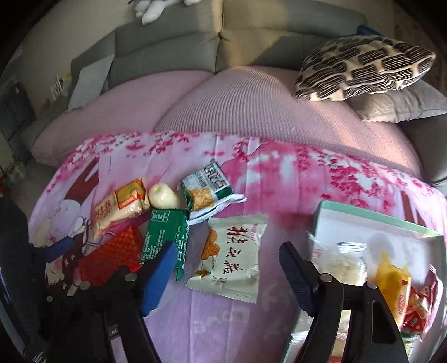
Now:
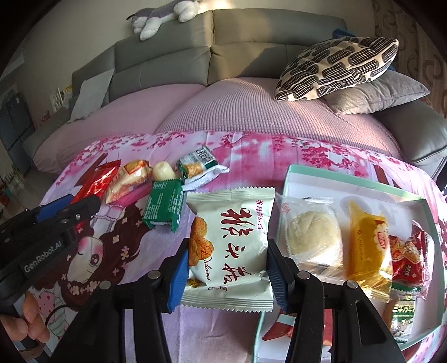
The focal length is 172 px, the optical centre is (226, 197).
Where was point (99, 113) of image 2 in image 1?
[97, 102]
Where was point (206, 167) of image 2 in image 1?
[217, 197]
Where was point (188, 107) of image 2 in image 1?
[193, 99]
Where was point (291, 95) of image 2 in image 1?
[314, 94]
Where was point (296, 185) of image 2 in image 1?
[326, 221]
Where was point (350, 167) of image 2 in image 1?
[379, 196]
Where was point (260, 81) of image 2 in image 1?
[275, 72]
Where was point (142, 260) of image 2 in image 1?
hidden
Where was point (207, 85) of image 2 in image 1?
[215, 73]
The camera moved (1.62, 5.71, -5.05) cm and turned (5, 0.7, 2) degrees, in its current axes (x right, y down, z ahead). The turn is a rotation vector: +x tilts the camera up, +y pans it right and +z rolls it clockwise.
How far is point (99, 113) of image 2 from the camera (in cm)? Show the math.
In image 1: (97, 102)
Lens distortion: too large to triangulate
Depth by eye ≈ 67.2 cm
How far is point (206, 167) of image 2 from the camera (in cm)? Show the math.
In image 1: (217, 197)
Lens distortion: small
Corrected for the turn = (217, 197) rotated by (-5, -0.7, -2) degrees = (215, 212)
Shift in y = 212 − 167 = 45 px
Pixels from centre = 212 − 197 = 15 px
Depth = (focal length × move down − pixels from centre × move ahead) / shift = (172 × 5.71 − 15 × (-5.05)) / 45 = (982.12 − (-75.75)) / 45 = 1057.87 / 45 = 23.5 cm
